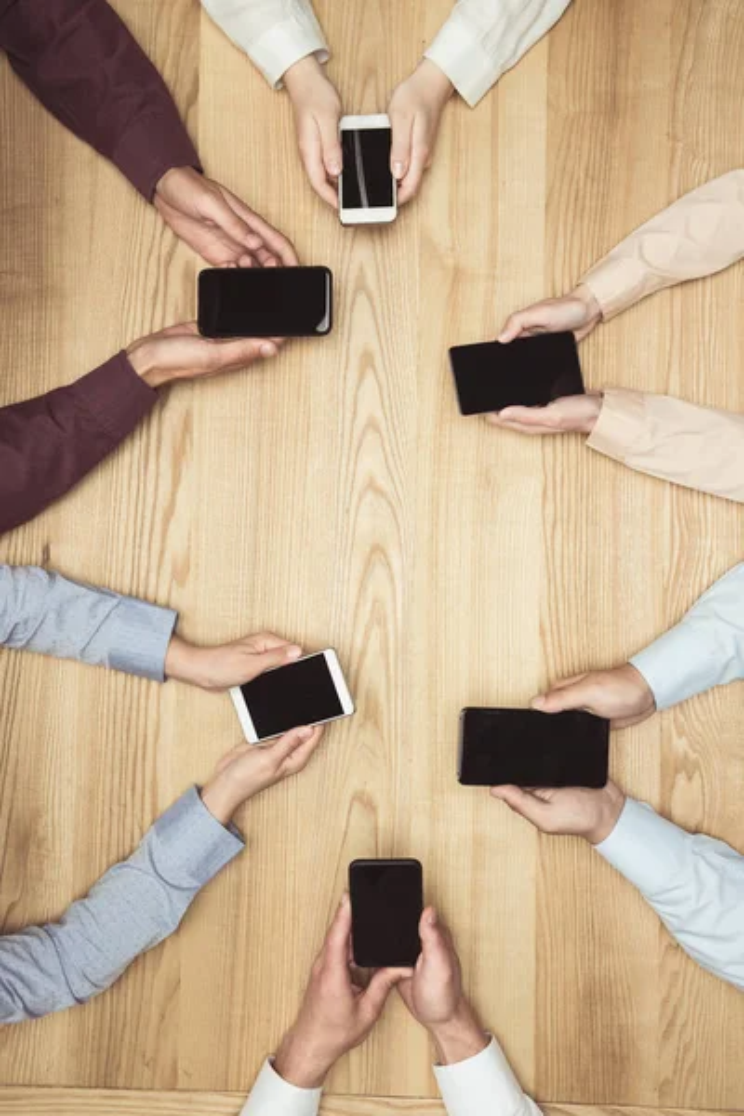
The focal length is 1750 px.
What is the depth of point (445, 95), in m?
1.968
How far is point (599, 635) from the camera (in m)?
1.967
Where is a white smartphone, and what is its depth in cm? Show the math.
Location: (292, 696)
Endpoints: (239, 717), (345, 679)
Span in pixels = sqrt((345 - 239)**2 + (717 - 679)**2) = 113 px
Actual span ~ 12.3 cm
Distance from the camera = focal length * actual span / span in pixels = 1750 * 12.3 / 113 = 190.5 cm
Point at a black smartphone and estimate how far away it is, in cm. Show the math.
Location: (532, 748)
Endpoints: (460, 746), (609, 750)
Span in pixels = sqrt((609 - 460)**2 + (750 - 746)**2) = 149 px
Actual span ~ 16.2 cm
Distance from the camera = focal length * actual span / span in pixels = 1750 * 16.2 / 149 = 190.3 cm
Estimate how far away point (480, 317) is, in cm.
197.6
